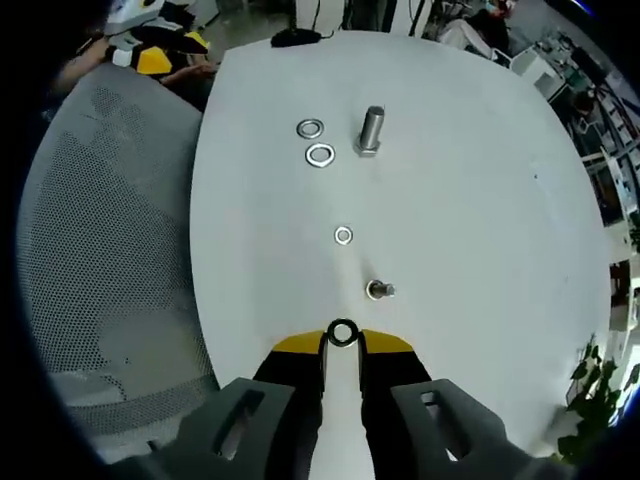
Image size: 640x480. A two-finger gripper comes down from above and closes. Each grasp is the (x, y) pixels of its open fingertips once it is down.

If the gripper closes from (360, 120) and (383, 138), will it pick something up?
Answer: Yes

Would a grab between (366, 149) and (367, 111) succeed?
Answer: Yes

